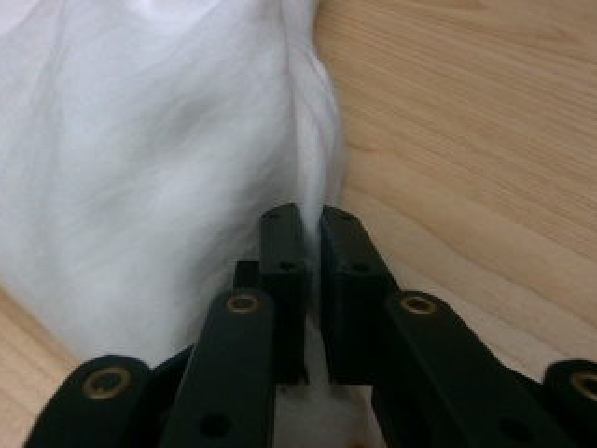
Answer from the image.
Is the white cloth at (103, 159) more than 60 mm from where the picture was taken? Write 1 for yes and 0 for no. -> 1
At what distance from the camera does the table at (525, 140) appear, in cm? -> Approx. 14.4 cm
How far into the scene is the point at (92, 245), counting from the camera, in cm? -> Approx. 9.0 cm
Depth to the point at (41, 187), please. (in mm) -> Approx. 94 mm
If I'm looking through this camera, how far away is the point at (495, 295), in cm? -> Approx. 11.7 cm
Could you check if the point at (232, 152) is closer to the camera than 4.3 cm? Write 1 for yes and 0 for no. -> 0
